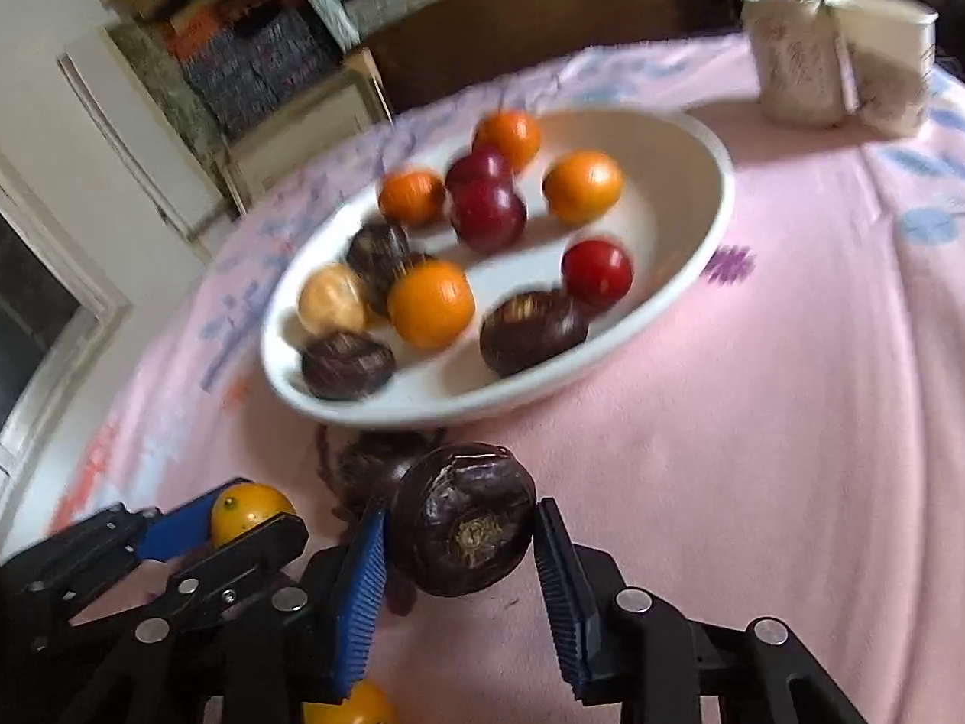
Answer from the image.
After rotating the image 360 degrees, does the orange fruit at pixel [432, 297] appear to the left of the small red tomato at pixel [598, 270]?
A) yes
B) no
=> A
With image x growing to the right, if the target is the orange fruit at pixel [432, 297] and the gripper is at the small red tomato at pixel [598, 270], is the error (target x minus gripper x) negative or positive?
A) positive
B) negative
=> B
